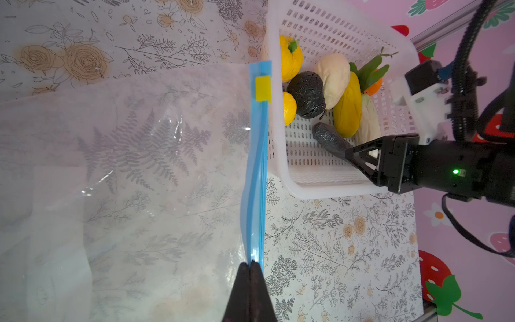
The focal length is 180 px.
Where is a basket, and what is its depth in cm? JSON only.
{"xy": [320, 189], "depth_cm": 24.4}
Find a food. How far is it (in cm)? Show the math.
Pixel: (306, 95)
Edge pixels: (299, 73), (317, 115)
Size in pixels = sqrt((317 - 299)^2 + (115 - 73)^2) = 46 px
Actual size ≈ 7.2 cm
Distance from the camera = focal length * actual size / size in pixels = 180 * 7.2 / 46 = 28.2 cm
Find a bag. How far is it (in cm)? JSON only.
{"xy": [139, 167], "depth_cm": 23.2}
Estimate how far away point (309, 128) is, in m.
0.36
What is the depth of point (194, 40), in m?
0.28
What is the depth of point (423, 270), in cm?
53.8
